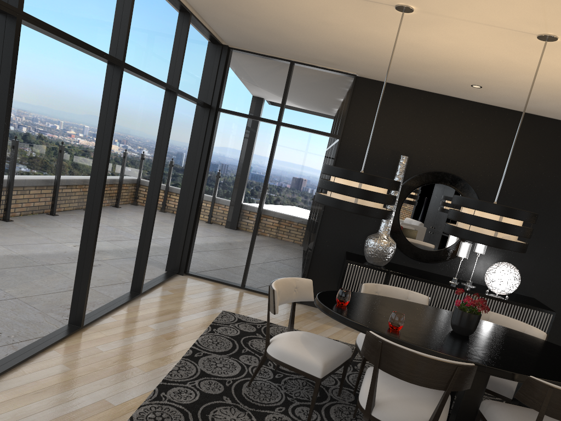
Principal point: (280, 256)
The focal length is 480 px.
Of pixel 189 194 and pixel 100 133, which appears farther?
pixel 189 194

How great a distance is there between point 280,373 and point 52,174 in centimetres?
219

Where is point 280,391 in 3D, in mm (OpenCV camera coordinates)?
(-2, 988, 3547)

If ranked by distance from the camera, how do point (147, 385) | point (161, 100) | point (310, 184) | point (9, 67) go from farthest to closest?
1. point (310, 184)
2. point (161, 100)
3. point (147, 385)
4. point (9, 67)

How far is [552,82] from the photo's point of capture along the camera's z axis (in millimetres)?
3940

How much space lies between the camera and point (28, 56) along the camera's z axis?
2567 millimetres

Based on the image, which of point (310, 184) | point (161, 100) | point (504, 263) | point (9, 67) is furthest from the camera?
point (310, 184)

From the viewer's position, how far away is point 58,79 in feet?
9.38

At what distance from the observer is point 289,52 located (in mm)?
5080

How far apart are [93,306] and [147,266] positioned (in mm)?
1045

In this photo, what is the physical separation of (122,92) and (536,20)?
2788 millimetres

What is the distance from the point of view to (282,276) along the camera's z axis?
594 cm

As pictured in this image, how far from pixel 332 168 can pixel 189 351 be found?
72.7 inches

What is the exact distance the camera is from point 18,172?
2719 mm

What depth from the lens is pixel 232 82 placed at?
18.4 ft

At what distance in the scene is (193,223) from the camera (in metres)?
5.83

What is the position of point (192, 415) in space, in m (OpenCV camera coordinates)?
(-0.54, 0.98, 2.97)

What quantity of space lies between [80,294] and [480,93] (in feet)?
13.9

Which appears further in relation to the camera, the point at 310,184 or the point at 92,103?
the point at 310,184

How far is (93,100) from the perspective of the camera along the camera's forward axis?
3.27 metres

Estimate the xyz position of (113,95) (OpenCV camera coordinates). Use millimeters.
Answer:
(-1197, -1156, 3458)

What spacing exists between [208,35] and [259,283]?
9.35 ft

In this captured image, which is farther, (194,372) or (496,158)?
(496,158)
